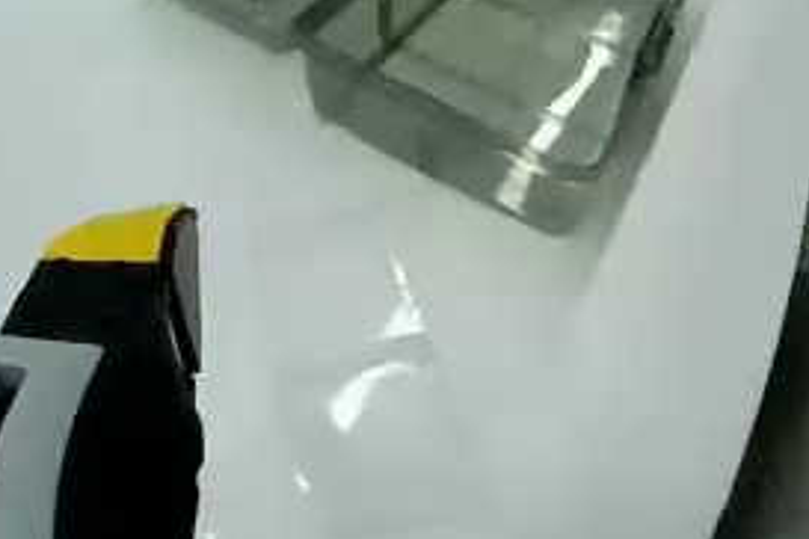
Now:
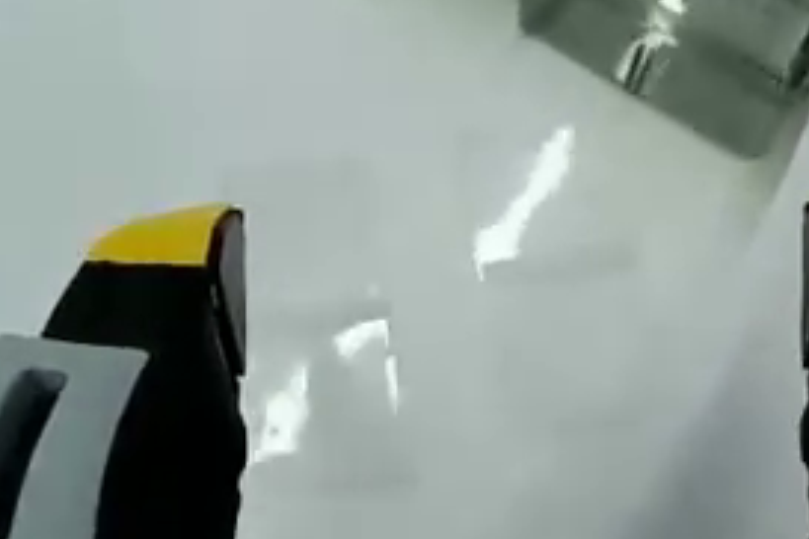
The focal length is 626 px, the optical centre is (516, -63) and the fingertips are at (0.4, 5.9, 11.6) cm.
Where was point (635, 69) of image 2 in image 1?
[437, 150]
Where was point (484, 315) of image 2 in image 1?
[295, 411]
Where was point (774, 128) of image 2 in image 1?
[590, 198]
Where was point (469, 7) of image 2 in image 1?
[267, 96]
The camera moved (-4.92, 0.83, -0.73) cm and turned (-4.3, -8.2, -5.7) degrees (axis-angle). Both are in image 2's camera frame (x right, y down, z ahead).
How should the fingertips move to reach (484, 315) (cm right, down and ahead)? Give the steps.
Match in image 1: (295, 411)
Lens distortion: too large to triangulate
Depth ≈ 16.2 cm
Right of the camera ≈ -1.0 cm
Down from the camera ≈ 11.3 cm
Offset = (right, down, depth) − fingertips = (-1.0, 11.3, 16.2) − (0.4, 5.9, 11.6) = (-1.4, 5.4, 4.6) cm
If I closed now, would that point be between the fingertips? no
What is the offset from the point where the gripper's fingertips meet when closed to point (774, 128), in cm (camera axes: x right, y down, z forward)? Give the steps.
Match in image 1: (590, 198)
Lens distortion: too large to triangulate
Depth ≈ 20.1 cm
Right of the camera ≈ 9.1 cm
Down from the camera ≈ 6.8 cm
Offset = (right, down, depth) − fingertips = (9.1, 6.8, 20.1) − (0.4, 5.9, 11.6) = (8.7, 0.9, 8.5) cm
If I closed now, would that point be between the fingertips? no
